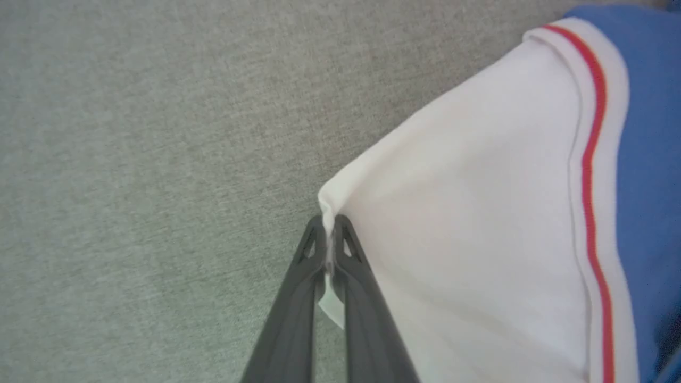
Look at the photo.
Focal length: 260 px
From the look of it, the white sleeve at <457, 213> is 0.11 m from the camera.
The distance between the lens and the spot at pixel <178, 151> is 0.12 m.
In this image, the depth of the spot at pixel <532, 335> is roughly 0.11 m.
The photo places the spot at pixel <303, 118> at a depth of 0.12 m.
